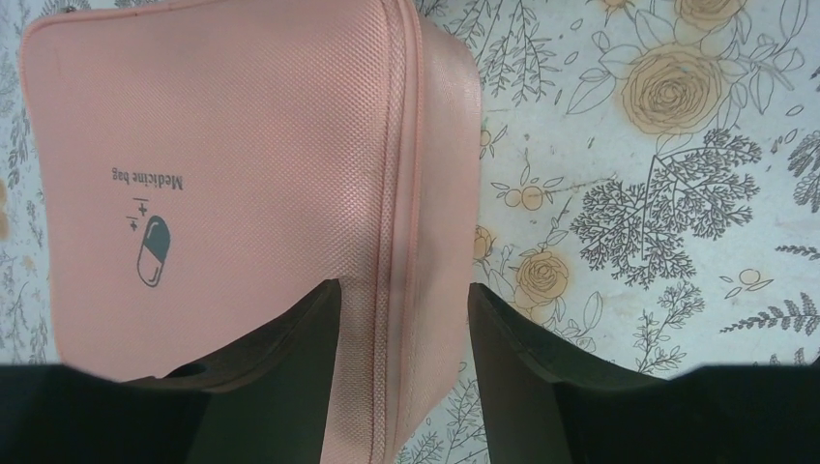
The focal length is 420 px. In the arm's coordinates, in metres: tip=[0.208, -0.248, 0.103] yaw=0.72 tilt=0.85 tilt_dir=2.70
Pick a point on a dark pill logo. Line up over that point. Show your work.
Dark pill logo: pixel (155, 246)
Going straight down, the gripper lands at: (406, 288)
Gap right in the picture ≈ -0.126 m
Gap up in the picture ≈ 0.009 m
Picture right, in the arm's axes = (cos(yaw), sin(yaw)) = (cos(0.72), sin(0.72)) = (0.752, 0.659)
Picture up, in the arm's axes = (-sin(yaw), cos(yaw)) = (-0.659, 0.752)
Move = gap right · picture right + gap up · picture up = -0.126 · (0.752, 0.659) + 0.009 · (-0.659, 0.752) = (-0.101, -0.076) m
Goal = tip + move = (0.208, -0.248) + (-0.101, -0.076) = (0.107, -0.324) m
Length of the move = √((-0.101)² + (-0.076)²) = 0.126 m
Lined up already (within 0.02 m)? 0.126 ≥ 0.02, so no
